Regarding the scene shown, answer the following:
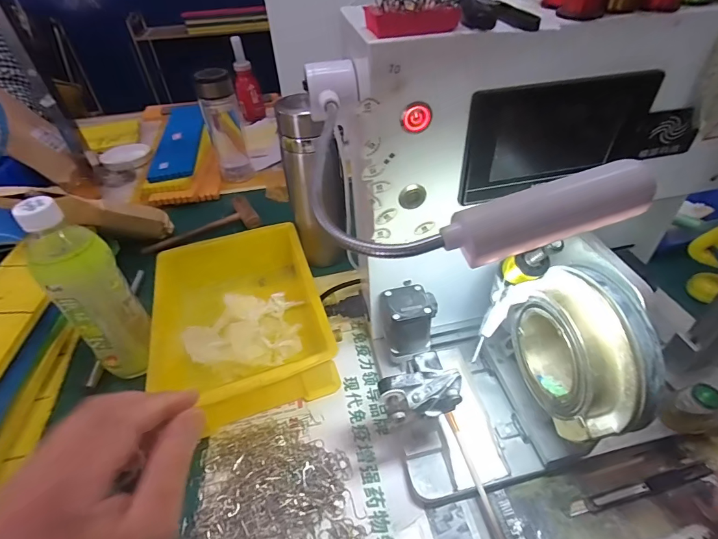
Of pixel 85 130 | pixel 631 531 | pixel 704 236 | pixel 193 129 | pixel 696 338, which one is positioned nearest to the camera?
pixel 631 531

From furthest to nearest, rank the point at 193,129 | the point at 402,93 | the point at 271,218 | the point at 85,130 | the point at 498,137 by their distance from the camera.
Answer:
the point at 85,130 → the point at 193,129 → the point at 271,218 → the point at 498,137 → the point at 402,93

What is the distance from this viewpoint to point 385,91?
235 mm

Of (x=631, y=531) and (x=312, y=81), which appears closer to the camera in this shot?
(x=312, y=81)

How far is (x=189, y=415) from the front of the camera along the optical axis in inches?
9.22

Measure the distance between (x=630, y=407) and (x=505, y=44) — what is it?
23.4 centimetres

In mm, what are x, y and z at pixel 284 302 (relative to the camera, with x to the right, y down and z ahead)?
(-96, 41, 514)

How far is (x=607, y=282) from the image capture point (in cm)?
26.0

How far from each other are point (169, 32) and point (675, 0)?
1907 millimetres

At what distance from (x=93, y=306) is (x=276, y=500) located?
253 mm

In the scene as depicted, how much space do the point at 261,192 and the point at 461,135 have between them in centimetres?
55.3

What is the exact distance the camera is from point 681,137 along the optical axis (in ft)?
0.971

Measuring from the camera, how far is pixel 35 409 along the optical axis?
430 millimetres

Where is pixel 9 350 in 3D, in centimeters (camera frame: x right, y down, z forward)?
(-34.5, 7.9, 40.4)

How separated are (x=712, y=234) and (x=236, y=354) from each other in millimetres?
579

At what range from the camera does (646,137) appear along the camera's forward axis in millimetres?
294

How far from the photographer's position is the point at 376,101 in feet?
0.780

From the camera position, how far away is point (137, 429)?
205 millimetres

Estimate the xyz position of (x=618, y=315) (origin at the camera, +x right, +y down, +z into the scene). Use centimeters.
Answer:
(16.1, 2.8, 24.0)

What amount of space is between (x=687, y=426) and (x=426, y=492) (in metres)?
0.246

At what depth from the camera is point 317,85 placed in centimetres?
26.0

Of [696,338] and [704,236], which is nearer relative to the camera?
[696,338]
